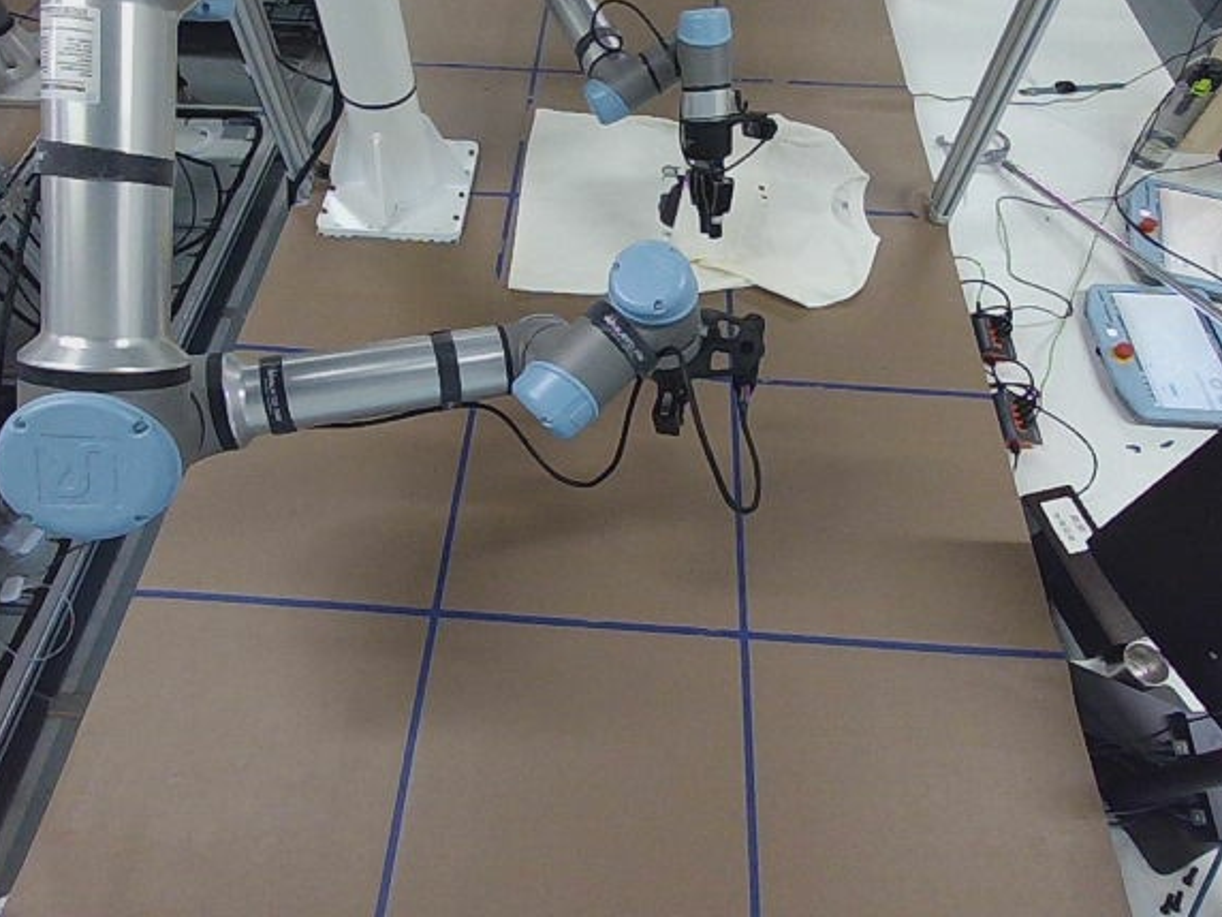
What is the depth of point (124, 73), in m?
0.547
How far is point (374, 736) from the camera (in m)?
0.938
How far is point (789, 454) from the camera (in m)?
1.163
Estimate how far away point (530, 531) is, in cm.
108.9
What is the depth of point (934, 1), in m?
2.082
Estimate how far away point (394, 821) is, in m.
0.889
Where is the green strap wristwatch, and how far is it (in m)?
(1060, 86), 1.870 m
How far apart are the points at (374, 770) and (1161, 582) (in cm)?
94.0
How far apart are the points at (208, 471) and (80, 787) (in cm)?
41.5
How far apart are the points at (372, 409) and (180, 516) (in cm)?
50.7
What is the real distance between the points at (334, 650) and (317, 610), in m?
0.060
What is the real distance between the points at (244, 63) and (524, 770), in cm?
112.4
